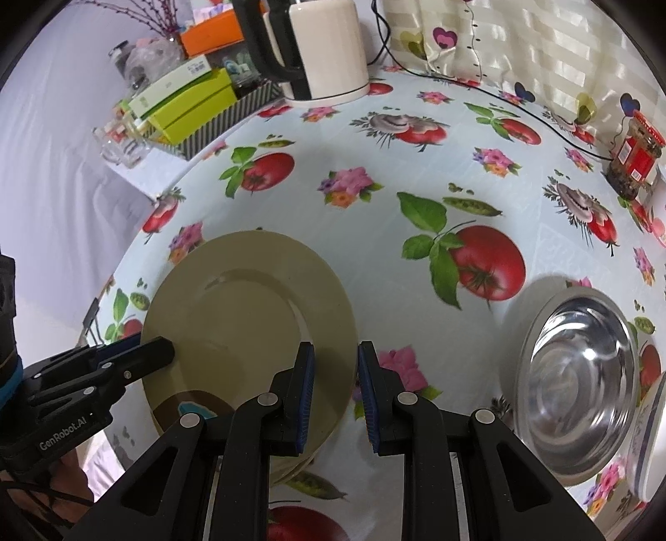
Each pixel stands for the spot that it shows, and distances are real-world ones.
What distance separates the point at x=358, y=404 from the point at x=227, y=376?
Straight line: 8.2 centimetres.
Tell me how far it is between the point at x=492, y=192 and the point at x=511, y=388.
Looks like 17.2 centimetres.
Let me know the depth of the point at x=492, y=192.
Maybe 19.7 centimetres.
